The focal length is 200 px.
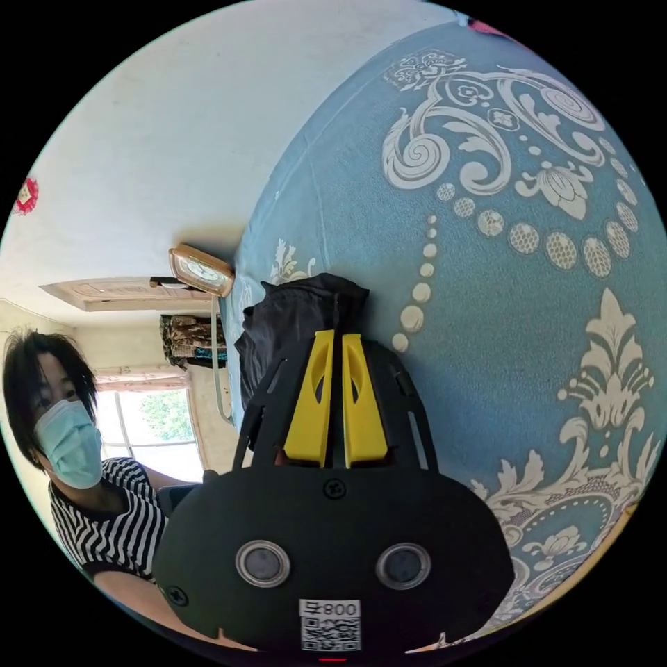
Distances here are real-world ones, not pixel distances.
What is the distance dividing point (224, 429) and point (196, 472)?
121.9 cm

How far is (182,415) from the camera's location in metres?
2.756

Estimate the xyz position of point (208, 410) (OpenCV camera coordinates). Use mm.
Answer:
(-2320, 1273, 2951)

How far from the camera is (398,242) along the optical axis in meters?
0.163

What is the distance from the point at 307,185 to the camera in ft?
0.966

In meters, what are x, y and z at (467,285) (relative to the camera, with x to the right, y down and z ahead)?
(0.093, -0.038, 0.117)

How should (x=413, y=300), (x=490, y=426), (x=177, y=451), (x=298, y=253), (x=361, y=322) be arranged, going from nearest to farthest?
1. (x=490, y=426)
2. (x=413, y=300)
3. (x=361, y=322)
4. (x=298, y=253)
5. (x=177, y=451)

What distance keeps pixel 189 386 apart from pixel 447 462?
3.746 metres

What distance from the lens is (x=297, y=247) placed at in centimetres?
33.3

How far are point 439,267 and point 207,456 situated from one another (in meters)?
4.354

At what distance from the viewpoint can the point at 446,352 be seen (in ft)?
0.440

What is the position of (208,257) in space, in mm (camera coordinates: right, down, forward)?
(-653, -415, 817)

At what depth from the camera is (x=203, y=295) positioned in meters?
1.875

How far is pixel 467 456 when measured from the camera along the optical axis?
0.113 metres

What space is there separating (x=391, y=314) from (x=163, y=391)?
4.026 meters

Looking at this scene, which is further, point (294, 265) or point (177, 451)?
point (177, 451)

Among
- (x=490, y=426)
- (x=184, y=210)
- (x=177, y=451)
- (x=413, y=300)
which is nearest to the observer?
(x=490, y=426)

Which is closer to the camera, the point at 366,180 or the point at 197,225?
the point at 366,180

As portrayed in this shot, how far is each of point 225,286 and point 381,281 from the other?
1143mm

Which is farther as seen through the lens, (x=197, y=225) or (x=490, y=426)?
(x=197, y=225)

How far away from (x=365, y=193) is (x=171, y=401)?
4080 mm

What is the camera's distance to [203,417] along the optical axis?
2.898 m

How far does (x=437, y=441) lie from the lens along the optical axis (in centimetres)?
13.5
